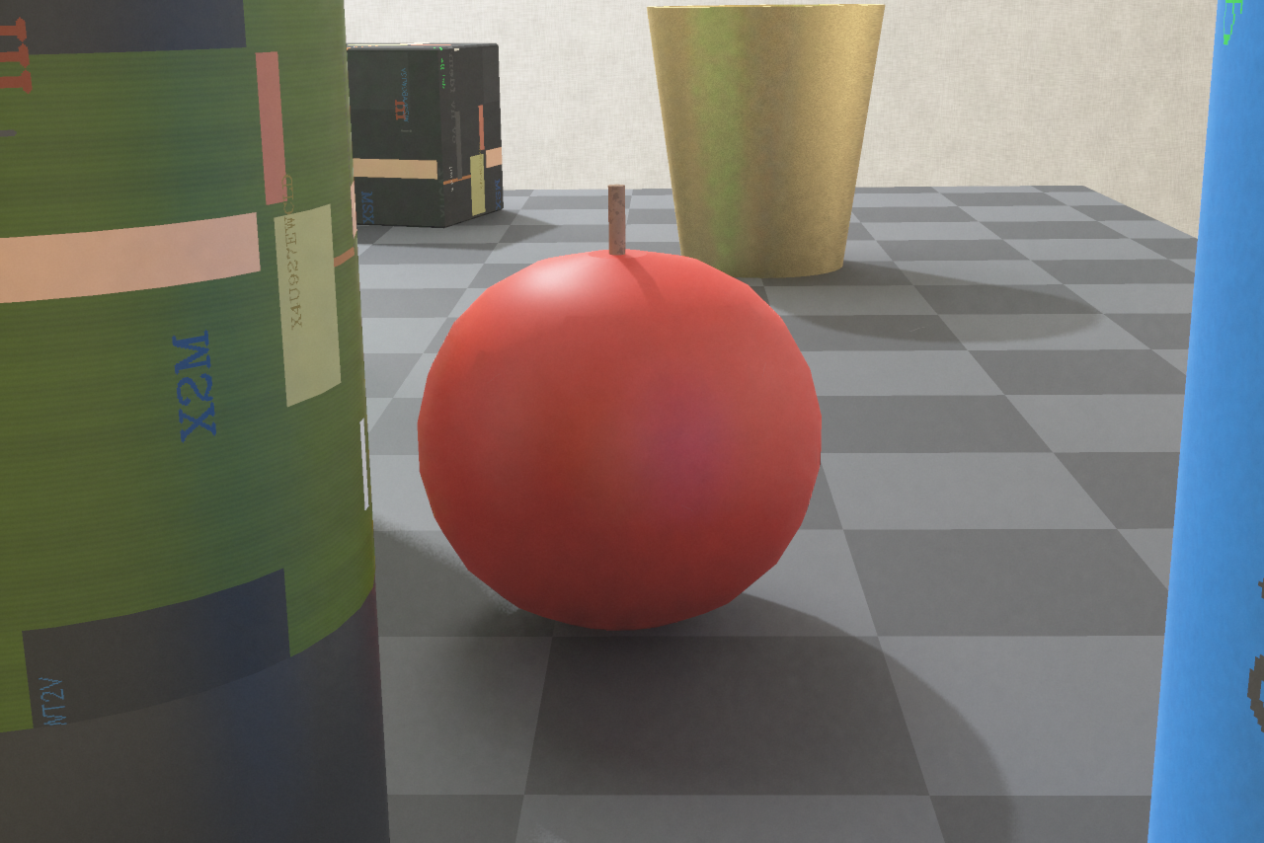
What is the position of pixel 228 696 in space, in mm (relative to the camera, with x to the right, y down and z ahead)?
(-33, 23, 130)

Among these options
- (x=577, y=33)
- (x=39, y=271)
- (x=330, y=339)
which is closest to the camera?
(x=39, y=271)

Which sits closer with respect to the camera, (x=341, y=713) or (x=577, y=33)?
(x=341, y=713)

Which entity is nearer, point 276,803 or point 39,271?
point 39,271

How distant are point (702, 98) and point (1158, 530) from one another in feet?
0.914

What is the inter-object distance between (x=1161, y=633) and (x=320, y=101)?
162 millimetres

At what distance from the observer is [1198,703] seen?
0.113 meters

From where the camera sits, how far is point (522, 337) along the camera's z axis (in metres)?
0.220

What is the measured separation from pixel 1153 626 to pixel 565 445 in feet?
0.318

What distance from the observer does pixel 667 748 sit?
0.204 meters

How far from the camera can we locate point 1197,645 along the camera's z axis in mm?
113

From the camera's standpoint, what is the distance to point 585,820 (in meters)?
0.187

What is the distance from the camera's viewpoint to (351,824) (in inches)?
5.74

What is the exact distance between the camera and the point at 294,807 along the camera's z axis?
0.451ft

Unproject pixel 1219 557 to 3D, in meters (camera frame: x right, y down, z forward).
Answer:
(0.040, 0.009, 0.109)

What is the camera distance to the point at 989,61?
10.520 feet

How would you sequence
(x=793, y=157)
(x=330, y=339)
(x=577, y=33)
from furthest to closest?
(x=577, y=33)
(x=793, y=157)
(x=330, y=339)

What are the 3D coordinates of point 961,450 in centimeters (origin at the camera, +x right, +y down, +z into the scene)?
(7.0, 0.6, 33.5)

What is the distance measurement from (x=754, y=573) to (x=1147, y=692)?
0.186 ft

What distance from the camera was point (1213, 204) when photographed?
0.110 metres

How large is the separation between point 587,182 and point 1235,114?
2942 mm

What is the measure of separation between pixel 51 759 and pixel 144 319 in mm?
35
